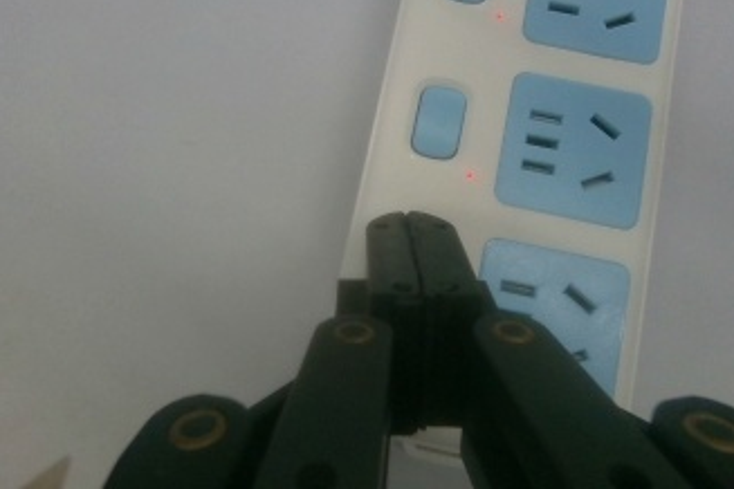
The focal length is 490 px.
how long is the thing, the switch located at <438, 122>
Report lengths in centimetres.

approximately 1.9cm

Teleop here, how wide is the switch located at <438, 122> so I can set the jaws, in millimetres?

approximately 11mm

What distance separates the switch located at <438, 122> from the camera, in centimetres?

approximately 12.2cm

